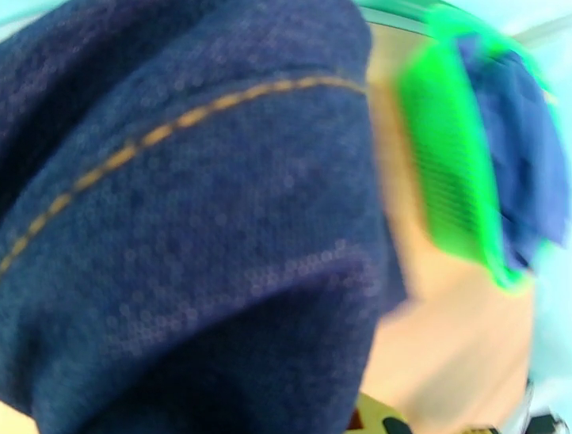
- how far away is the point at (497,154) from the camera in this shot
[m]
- It's 0.257 meters away.
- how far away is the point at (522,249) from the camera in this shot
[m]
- It's 0.231 meters away.
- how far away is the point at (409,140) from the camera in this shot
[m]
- It's 0.306 meters away.
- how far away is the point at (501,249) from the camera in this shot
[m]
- It's 0.236 meters away.
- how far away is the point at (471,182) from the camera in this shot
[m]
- It's 0.231 meters away.
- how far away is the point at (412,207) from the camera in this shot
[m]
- It's 0.309 meters away.
